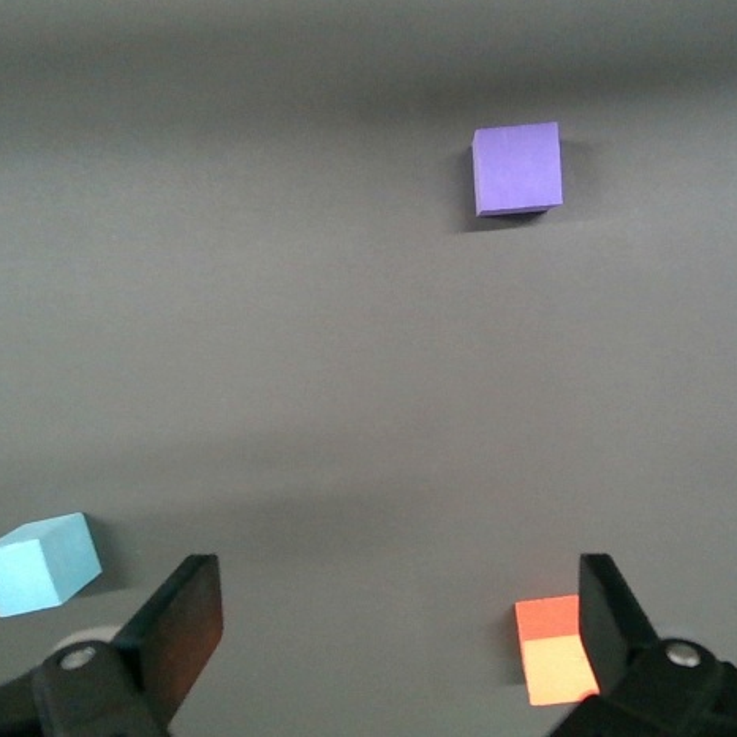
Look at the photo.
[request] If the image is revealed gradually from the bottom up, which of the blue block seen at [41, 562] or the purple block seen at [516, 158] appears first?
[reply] the blue block
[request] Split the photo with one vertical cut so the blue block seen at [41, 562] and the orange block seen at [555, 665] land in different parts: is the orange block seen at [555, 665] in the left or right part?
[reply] right
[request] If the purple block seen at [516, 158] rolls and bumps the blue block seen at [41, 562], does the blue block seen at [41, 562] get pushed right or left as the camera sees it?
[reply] left
